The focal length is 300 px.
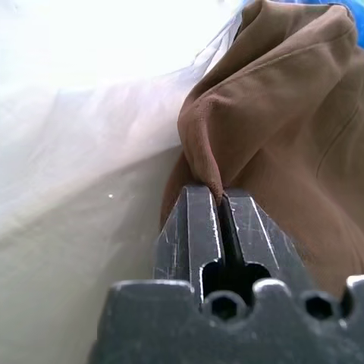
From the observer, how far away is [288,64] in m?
0.118

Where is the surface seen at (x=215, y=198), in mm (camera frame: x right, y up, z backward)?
(9, -5, -85)

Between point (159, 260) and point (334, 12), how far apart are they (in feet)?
0.473

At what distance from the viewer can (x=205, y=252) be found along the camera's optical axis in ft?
0.209

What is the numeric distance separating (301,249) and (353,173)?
0.227 ft

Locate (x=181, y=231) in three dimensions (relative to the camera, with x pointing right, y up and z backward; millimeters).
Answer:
(0, -12, -69)

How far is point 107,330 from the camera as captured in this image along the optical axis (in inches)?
1.69

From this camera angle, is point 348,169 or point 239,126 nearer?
point 239,126

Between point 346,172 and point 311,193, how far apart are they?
3.9 centimetres

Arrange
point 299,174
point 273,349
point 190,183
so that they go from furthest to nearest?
point 299,174 > point 190,183 > point 273,349

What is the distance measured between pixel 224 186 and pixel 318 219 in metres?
0.047

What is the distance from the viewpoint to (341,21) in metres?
0.135

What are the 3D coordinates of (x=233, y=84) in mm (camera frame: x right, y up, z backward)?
(19, 36, -109)

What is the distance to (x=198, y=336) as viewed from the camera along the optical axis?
0.043 meters

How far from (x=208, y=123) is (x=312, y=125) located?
6.8 centimetres

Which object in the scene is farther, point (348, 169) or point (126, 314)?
point (348, 169)

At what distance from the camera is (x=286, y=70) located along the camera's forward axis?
0.118m

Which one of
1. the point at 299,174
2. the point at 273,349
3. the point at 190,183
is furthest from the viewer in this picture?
the point at 299,174

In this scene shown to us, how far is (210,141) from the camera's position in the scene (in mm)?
101

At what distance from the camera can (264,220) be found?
73mm

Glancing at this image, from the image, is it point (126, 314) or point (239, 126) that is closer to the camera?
point (126, 314)

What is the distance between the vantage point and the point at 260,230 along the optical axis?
0.070 m
